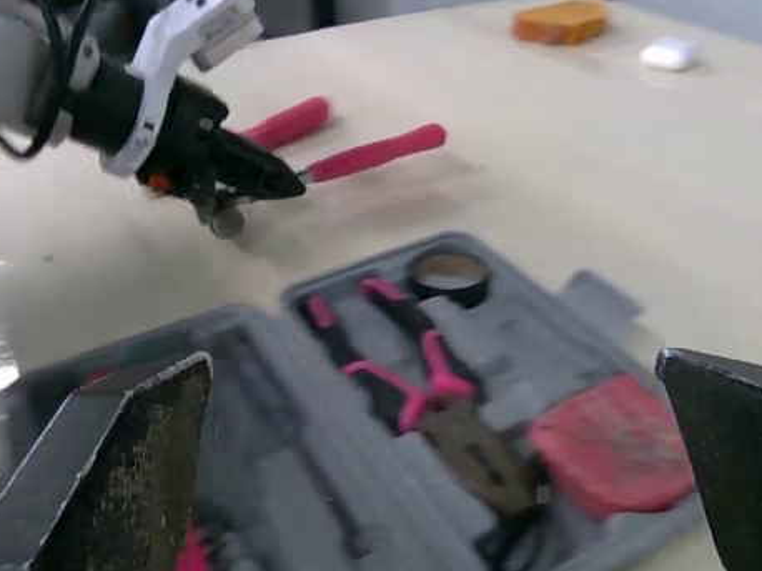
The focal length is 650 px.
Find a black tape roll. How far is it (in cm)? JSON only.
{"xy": [448, 273], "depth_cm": 33.8}
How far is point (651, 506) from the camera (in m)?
0.224
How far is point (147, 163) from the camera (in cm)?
35.8
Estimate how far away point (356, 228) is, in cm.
40.3
